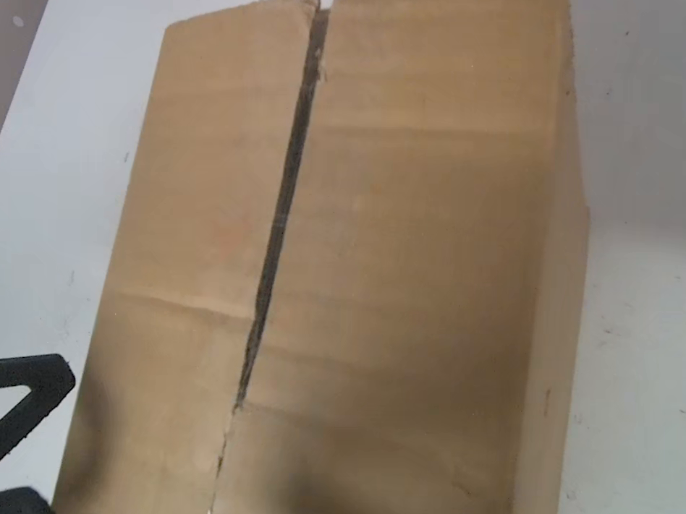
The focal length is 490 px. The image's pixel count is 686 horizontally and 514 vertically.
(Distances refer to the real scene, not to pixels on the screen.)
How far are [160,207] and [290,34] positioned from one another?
0.201 feet

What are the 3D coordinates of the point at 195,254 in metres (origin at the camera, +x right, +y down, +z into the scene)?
(-0.041, 0.000, 0.140)

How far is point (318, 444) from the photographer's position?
0.359ft

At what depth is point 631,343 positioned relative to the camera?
8.86 inches

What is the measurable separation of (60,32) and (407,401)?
1.863ft

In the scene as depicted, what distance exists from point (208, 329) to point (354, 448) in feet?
0.166

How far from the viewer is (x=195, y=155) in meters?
0.148

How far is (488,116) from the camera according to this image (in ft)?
0.357

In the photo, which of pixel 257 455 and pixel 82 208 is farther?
pixel 82 208

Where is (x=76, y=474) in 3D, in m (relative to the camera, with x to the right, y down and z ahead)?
(-0.079, 0.061, 0.149)

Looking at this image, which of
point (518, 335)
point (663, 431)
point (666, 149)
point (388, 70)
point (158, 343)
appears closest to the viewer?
point (518, 335)

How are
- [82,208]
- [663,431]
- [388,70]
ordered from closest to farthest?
[388,70] → [663,431] → [82,208]

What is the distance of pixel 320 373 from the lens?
11.3 cm

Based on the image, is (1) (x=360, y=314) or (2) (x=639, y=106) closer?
(1) (x=360, y=314)

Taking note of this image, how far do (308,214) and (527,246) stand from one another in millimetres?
53

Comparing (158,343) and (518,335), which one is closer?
(518,335)

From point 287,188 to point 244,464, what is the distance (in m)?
0.064

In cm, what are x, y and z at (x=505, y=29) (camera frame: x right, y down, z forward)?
(3.8, -4.9, 11.1)

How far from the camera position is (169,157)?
0.155 m

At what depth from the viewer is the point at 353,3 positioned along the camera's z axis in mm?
129

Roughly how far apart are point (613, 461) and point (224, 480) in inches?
7.47

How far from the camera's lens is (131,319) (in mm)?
149

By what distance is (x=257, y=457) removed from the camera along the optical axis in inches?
4.55
